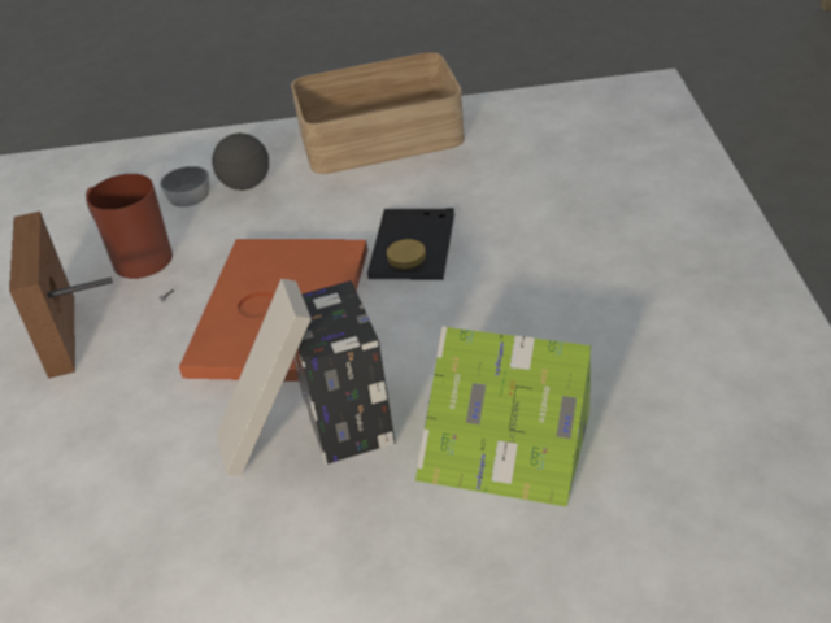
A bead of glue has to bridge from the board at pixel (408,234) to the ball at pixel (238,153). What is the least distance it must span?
16 centimetres.
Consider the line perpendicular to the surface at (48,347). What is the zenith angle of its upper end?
90 degrees.
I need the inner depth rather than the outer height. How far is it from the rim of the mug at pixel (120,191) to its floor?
9 centimetres.
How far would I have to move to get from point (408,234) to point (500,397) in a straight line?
31 centimetres.
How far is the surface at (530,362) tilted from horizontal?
37 degrees.
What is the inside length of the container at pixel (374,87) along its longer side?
19 centimetres.
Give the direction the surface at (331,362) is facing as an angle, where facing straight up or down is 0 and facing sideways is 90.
90 degrees.
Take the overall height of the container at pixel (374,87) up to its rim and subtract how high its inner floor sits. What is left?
7 centimetres.
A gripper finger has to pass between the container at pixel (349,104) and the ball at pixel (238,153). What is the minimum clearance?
5 centimetres.
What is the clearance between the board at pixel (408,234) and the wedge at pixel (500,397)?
16 centimetres.
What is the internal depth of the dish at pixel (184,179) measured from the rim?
2 centimetres.
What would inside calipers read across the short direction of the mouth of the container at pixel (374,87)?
12 centimetres.
